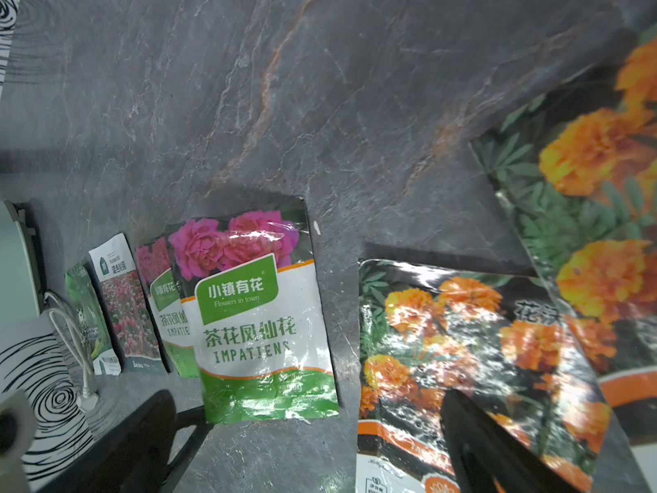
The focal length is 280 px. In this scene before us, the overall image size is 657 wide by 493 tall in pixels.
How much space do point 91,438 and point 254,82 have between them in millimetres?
901

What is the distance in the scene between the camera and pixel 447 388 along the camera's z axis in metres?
0.16

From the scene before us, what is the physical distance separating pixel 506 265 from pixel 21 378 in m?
0.93

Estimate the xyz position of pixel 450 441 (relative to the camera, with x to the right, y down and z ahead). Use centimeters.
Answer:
(4.0, 6.0, 9.3)

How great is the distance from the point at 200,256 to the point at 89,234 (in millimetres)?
312

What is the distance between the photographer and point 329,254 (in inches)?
7.00

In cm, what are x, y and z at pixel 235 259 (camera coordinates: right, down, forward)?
(-6.2, 0.8, 17.9)

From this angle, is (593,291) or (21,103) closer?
(593,291)

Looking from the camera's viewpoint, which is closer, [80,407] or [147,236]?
[147,236]

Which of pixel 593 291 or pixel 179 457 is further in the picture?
pixel 179 457

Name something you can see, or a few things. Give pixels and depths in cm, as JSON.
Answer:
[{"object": "seed packets", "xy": [265, 324], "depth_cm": 18.6}]

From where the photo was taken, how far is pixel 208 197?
0.735 feet

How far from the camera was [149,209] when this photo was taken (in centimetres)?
27.3

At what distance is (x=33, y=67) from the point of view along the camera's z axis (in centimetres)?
34.5

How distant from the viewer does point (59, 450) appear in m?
0.60

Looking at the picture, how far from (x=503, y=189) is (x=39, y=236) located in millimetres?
727

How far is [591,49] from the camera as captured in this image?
0.10 m

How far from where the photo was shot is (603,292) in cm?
11.5
